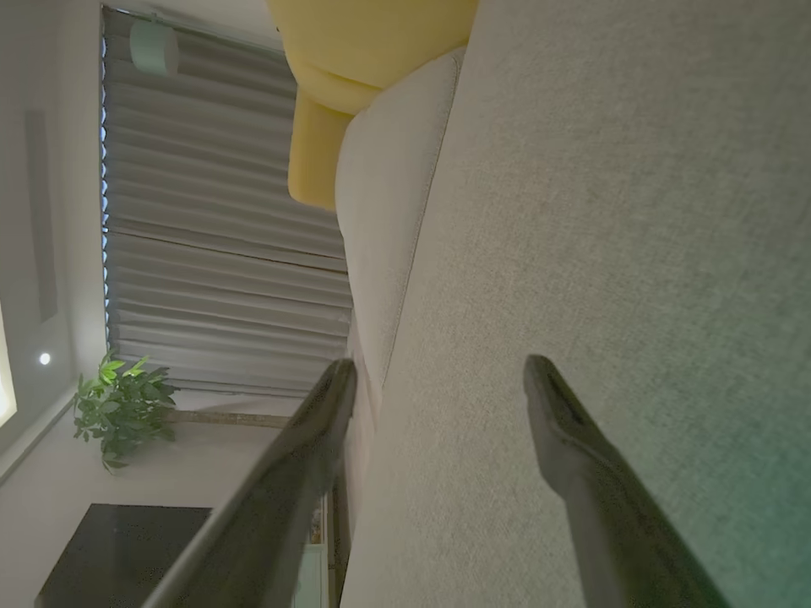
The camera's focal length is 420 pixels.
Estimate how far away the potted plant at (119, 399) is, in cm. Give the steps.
Physical size ≈ 67.4 cm
Edges: (100, 363), (142, 443)
Size in pixels = √((142 - 100)² + (443 - 363)²) = 90 px
Depth = focal length · physical size / size in pixels = 420 · 67.4 / 90 = 314.5 cm
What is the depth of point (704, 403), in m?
0.108
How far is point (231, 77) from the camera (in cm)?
302.7
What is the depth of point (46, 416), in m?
3.176
